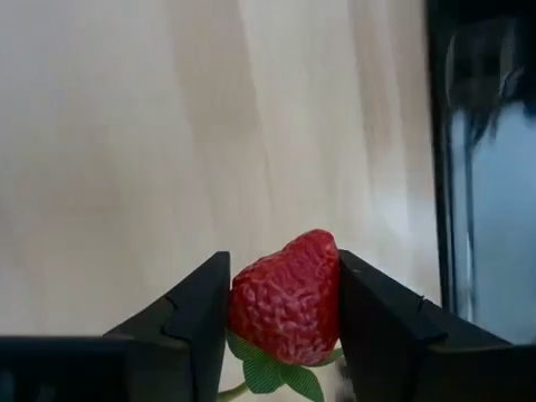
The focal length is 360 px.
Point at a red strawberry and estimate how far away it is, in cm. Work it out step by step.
Pixel: (284, 292)
Edge pixels: (282, 360), (284, 248)
Size in the image = √((284 - 282)² + (360 - 248)²) = 112 px
Actual size ≈ 2.8 cm
Distance from the camera = focal length × actual size / size in the image = 360 × 2.8 / 112 = 9.0 cm
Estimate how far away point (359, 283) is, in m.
0.081
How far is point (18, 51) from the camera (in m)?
0.143
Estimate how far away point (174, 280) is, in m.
0.189
